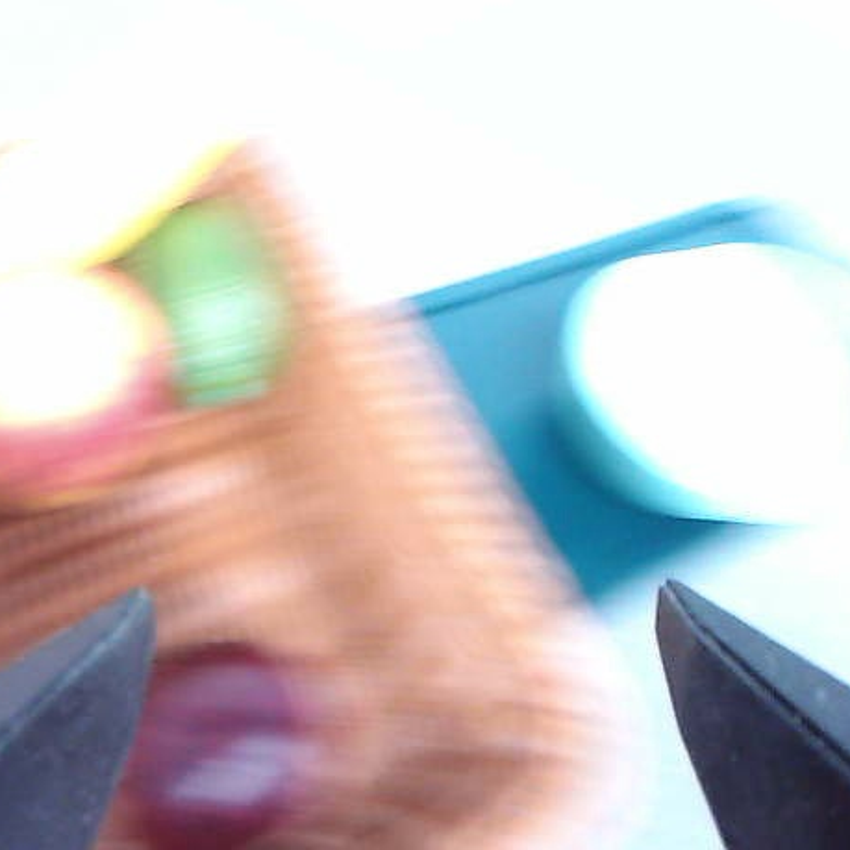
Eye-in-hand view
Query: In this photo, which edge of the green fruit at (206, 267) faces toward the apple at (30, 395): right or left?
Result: Left
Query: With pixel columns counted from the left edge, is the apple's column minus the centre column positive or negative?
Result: Negative
